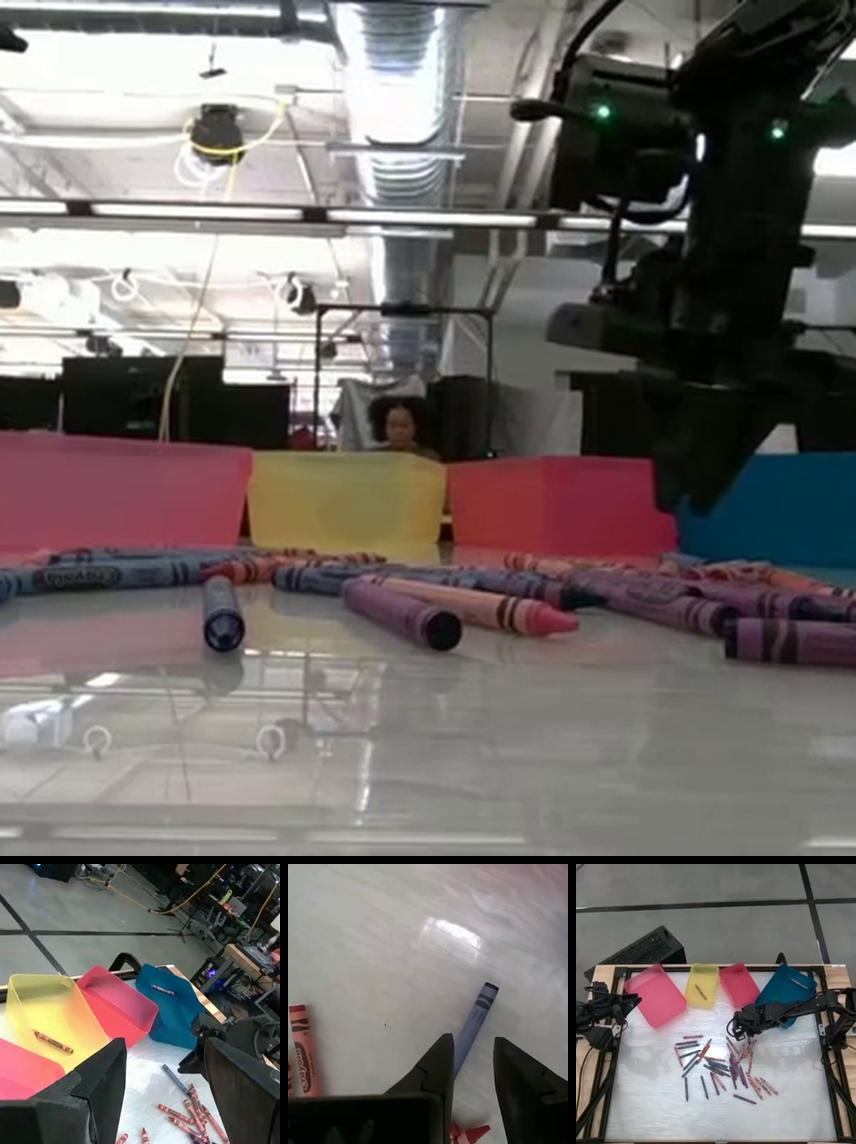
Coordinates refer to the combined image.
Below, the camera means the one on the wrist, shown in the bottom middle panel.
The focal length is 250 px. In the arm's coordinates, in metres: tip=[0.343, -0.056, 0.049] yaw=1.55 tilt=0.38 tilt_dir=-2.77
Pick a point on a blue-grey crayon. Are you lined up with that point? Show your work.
Blue-grey crayon: at (476, 1019)
Spot straight below the gripper: (476, 1037)
Gap right in the image ≈ 0.000 m
Gap up in the image ≈ 0.010 m
Image right, in the arm's axes = (cos(yaw), sin(yaw)) = (cos(1.55), sin(1.55)) = (0.021, 1.000)
Image up, in the arm's axes = (-sin(yaw), cos(yaw)) = (-1.000, 0.021)
Move = gap right * image right + gap up * image up = 0.000 * (0.021, 1.000) + 0.010 * (-1.000, 0.021) = (-0.010, 0.000) m
Target = tip + move = (0.343, -0.056) + (-0.010, 0.000) = (0.333, -0.056) m
Length of the move = sqrt((-0.010)^2 + 0.000^2) = 0.010 m
Lined up (within 0.02 m)? 0.010 < 0.02, so yes
